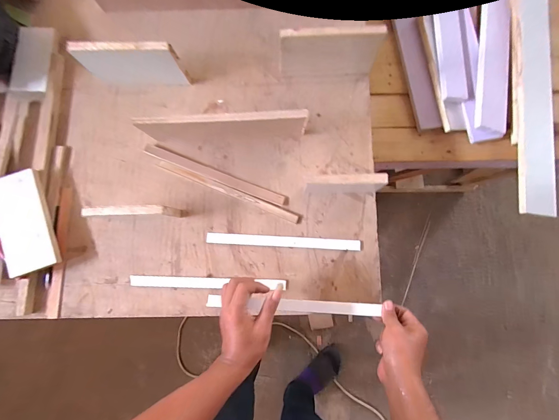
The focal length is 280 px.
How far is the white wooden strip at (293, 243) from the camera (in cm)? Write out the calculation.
Endpoints: (206, 237), (362, 246)
Actual size ≈ 32.2 cm
Apparent size = √((362 - 206)² + (246 - 237)²) = 156 px
Depth = focal length · actual size / apparent size = 280 · 32.2 / 156 = 57.8 cm
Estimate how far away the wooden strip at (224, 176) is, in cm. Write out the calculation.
Endpoints: (145, 146), (288, 203)
Actual size ≈ 32.7 cm
Apparent size = √((288 - 145)² + (203 - 146)²) = 154 px
Depth = focal length · actual size / apparent size = 280 · 32.7 / 154 = 59.5 cm
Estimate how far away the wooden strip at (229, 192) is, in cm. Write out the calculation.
Endpoints: (158, 162), (300, 221)
Actual size ≈ 32.1 cm
Apparent size = √((300 - 158)² + (221 - 162)²) = 154 px
Depth = focal length · actual size / apparent size = 280 · 32.1 / 154 = 58.4 cm
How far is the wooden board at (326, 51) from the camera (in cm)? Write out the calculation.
Endpoints: (279, 50), (381, 45)
Actual size ≈ 20.2 cm
Apparent size = √((381 - 279)² + (50 - 45)²) = 102 px
Depth = focal length · actual size / apparent size = 280 · 20.2 / 102 = 55.5 cm
